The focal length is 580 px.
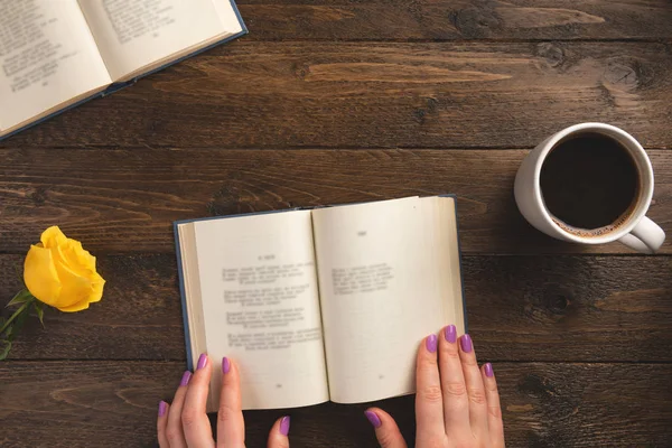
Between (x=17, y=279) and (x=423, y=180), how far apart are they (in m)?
0.53

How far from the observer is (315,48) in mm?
727

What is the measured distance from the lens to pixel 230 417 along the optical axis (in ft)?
2.26

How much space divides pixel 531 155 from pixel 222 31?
1.29 feet

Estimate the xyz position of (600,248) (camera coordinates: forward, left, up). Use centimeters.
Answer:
(73, -33, -3)

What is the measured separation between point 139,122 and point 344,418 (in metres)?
0.45

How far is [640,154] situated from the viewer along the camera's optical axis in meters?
0.61

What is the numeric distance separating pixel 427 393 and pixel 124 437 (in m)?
0.39

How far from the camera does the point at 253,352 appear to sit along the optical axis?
2.30 feet

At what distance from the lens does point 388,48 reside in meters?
0.73

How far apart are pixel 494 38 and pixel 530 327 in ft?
1.20

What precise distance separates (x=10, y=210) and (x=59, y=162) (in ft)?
0.28

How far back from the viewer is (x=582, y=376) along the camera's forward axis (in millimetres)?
738

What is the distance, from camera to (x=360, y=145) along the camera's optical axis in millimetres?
727

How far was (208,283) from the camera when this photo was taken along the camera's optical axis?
2.30 feet

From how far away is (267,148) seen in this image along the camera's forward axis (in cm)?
73

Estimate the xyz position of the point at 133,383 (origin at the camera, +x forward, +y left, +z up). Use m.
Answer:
(0.73, 0.26, -0.20)

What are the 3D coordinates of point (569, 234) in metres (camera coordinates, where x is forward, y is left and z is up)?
(0.61, -0.25, -0.01)
